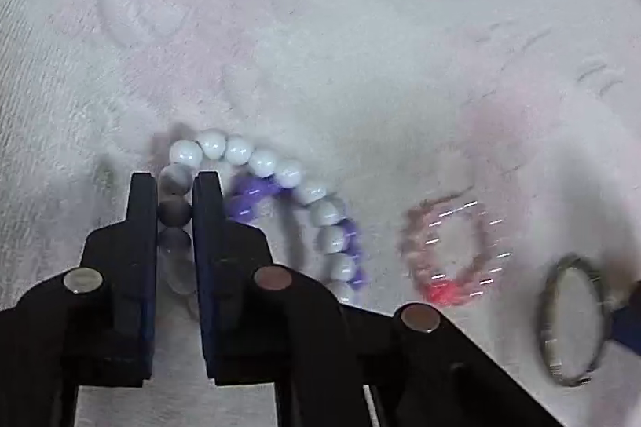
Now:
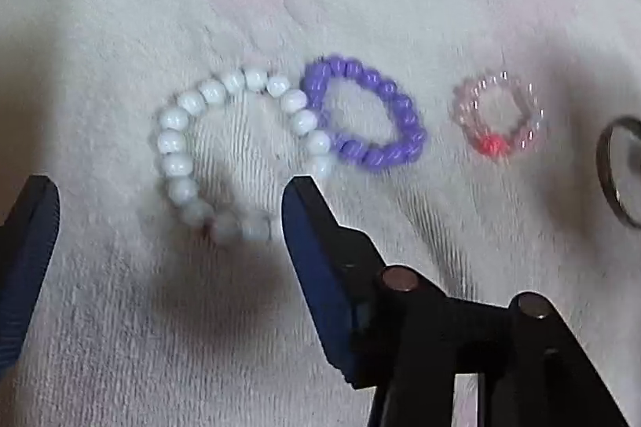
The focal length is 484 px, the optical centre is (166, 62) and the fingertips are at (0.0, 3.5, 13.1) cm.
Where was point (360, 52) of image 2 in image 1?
[304, 158]
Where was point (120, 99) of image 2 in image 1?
out of view
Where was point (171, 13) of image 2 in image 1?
[71, 80]
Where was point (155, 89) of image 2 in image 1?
[30, 192]
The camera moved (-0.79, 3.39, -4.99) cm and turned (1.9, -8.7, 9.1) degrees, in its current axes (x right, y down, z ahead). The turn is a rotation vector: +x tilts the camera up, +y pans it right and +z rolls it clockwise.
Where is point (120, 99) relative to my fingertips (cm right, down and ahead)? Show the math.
Same point in image 1: out of view, so can't triangulate
Estimated depth ≈ 17.9 cm
Right of the camera = (x − centre x) × depth ÷ focal length = (120 − 166) × 17.9 ÷ 484 = -1.7 cm
Down from the camera = (y − centre y) × depth ÷ focal length = (99 − 62) × 17.9 ÷ 484 = 1.4 cm
From the fingertips = (right, down, depth) − fingertips = (-1.7, 1.4, 17.9) − (0.0, 3.5, 13.1) = (-1.7, -2.1, 4.8) cm
Between the fingers? no
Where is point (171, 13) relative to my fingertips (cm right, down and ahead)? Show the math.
Same point in image 1: (71, 80)
Lens distortion: small
Corrected for the turn = (71, 80) rotated by (-1.9, 8.7, -9.1) degrees = (150, 104)
Disparity in y = 104 − 13 = 91 px
Pixels from centre = 104 − 62 = 42 px
Depth = (focal length × move down − pixels from centre × move ahead) ÷ disparity = (484 × 3.39 − 42 × (-4.99)) ÷ 91 = (1640.76 − (-209.58)) ÷ 91 = 1850.34 ÷ 91 = 20.3 cm
Right of the camera = (x − centre x) × depth ÷ focal length = (171 − 166) × 20.3 ÷ 484 = 0.2 cm
Down from the camera = (y − centre y) × depth ÷ focal length = (13 − 62) × 20.3 ÷ 484 = -2.1 cm
From the fingertips = (right, down, depth) − fingertips = (0.2, -2.1, 20.3) − (0.0, 3.5, 13.1) = (0.2, -5.6, 7.2) cm
Between the fingers? no
